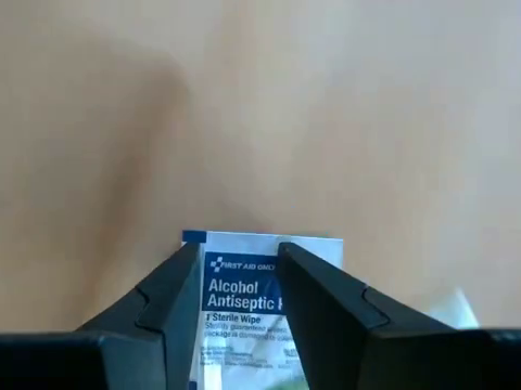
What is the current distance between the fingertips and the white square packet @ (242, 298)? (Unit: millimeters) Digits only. 13
